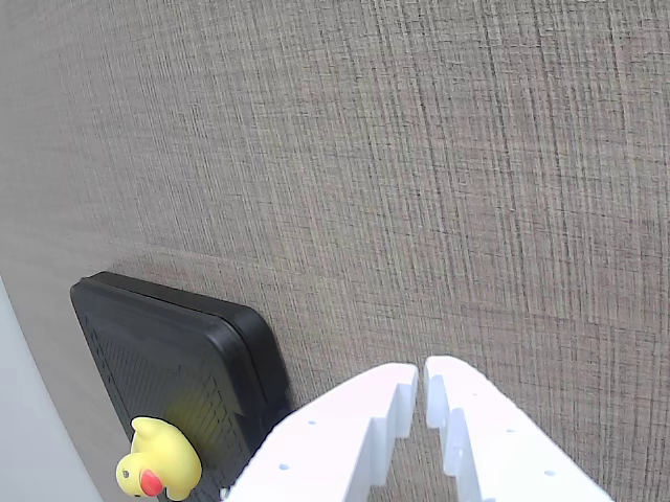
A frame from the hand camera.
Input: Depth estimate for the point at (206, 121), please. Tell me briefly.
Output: The point at (206, 121) is at a depth of 14.6 cm.
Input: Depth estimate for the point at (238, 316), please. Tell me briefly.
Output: The point at (238, 316) is at a depth of 15.7 cm.
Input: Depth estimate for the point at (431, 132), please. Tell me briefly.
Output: The point at (431, 132) is at a depth of 11.2 cm.
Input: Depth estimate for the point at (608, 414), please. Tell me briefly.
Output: The point at (608, 414) is at a depth of 11.4 cm.
